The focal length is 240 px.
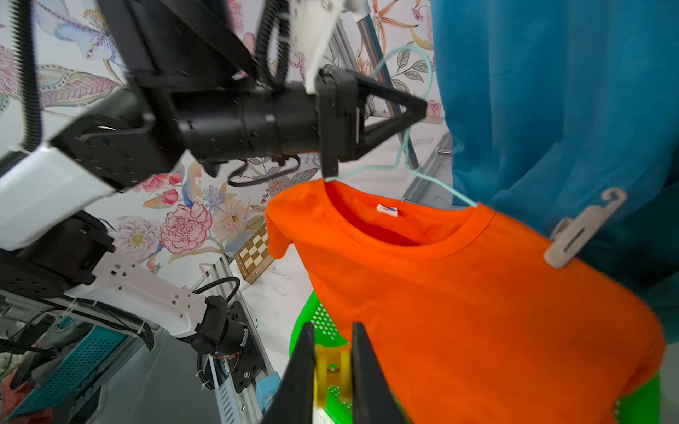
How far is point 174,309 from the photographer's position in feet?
1.366

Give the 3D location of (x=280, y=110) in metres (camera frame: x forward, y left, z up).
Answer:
(0.181, 0.039, 0.066)

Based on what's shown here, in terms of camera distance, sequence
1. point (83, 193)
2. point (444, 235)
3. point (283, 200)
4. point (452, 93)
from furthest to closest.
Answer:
point (452, 93) → point (283, 200) → point (444, 235) → point (83, 193)

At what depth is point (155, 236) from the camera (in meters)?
0.686

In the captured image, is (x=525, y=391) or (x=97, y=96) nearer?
(x=525, y=391)

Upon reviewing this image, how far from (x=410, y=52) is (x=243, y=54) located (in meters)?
0.626

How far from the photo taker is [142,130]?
0.165 m

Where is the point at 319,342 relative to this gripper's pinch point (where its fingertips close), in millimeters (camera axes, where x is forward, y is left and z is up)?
(327, 22, -180)

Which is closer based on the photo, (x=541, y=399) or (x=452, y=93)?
(x=541, y=399)

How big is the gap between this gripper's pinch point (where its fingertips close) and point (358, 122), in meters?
0.142

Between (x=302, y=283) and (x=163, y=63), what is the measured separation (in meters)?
0.501

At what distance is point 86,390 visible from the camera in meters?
0.726

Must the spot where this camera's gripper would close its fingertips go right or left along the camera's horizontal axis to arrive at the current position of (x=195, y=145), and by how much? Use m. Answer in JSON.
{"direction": "left", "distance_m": 0.105}

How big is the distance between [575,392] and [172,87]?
0.368 meters

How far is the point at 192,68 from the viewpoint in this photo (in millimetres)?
150

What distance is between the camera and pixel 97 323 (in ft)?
2.150

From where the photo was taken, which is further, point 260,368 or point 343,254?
point 260,368

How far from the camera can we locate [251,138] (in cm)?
18.5

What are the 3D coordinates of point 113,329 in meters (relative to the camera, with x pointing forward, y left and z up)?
(0.688, 0.632, -0.341)

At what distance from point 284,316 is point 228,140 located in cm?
46.1

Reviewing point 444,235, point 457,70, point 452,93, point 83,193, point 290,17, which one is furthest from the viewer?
point 452,93

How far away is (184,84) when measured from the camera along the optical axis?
15.5 cm

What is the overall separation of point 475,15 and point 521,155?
0.645 feet

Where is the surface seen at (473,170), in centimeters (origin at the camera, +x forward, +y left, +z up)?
(48.8, -29.2, 6.3)

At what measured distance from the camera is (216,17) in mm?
139

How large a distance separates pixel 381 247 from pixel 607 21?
0.234 metres

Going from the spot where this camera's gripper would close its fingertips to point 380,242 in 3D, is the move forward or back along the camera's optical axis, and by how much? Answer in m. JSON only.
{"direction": "forward", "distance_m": 0.163}
